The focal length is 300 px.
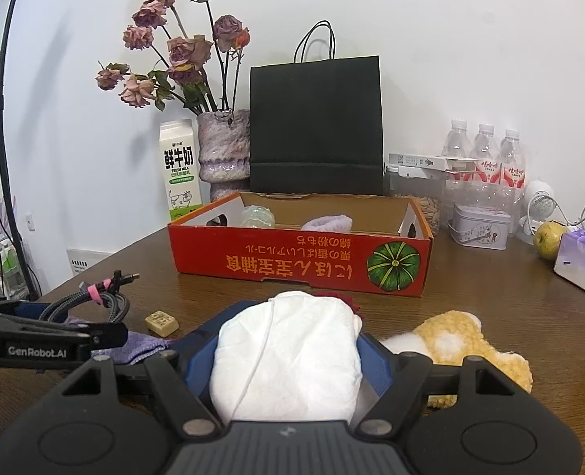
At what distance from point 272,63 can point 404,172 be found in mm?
387

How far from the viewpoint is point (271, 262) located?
35.0 centimetres

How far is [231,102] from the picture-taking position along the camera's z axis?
2.150 ft

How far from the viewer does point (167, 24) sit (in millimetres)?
620

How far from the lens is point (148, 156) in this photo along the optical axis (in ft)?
2.559

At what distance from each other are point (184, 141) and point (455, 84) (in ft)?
1.876

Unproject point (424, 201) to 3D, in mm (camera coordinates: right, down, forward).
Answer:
(237, -68, 503)

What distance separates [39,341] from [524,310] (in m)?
0.436

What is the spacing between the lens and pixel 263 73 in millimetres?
521

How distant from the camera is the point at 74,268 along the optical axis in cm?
106.3

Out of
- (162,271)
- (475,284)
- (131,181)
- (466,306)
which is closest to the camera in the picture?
(466,306)

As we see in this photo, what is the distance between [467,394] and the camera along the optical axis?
0.194 ft

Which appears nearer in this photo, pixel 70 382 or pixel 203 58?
pixel 70 382

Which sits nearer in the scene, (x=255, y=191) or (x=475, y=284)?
(x=475, y=284)

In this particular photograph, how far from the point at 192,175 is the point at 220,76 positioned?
24.9 cm

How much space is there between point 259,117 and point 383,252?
381 millimetres

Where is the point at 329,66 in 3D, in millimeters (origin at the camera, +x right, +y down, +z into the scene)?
(66, -310, 477)

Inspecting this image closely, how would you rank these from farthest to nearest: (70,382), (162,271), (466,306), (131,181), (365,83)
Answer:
(131,181) > (365,83) > (162,271) > (466,306) > (70,382)

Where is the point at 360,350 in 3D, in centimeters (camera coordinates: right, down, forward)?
(3.0, 4.9, 12.4)

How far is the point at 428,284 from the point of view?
0.346m

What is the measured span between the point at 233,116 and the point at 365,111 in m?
0.249

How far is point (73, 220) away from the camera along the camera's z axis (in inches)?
38.51

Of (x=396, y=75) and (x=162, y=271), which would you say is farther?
(x=396, y=75)
